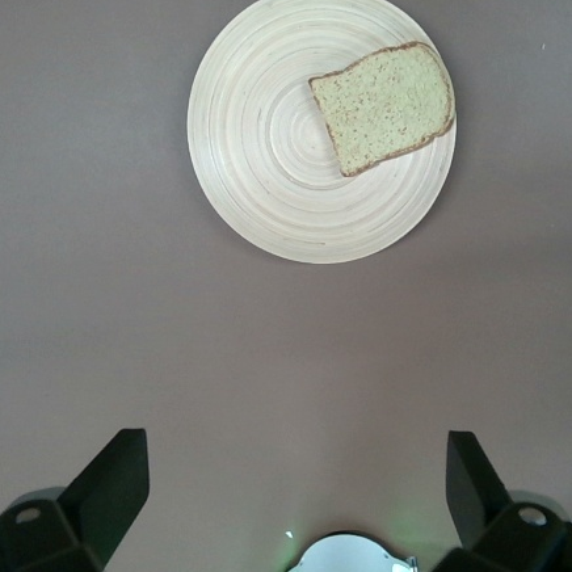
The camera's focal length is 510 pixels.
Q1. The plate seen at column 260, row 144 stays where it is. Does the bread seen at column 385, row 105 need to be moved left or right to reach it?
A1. left

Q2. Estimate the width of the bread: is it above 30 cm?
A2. nope

